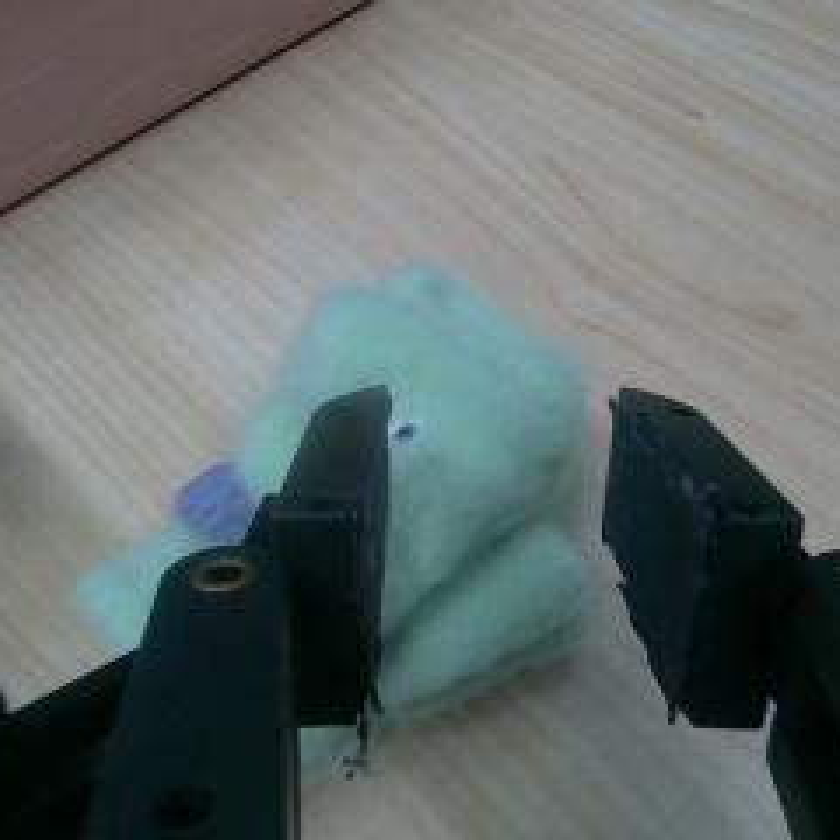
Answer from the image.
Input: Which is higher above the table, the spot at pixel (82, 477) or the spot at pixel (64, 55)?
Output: The spot at pixel (64, 55)
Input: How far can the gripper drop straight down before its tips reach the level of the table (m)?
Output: 0.082 meters
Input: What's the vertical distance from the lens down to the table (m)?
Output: 0.182 meters
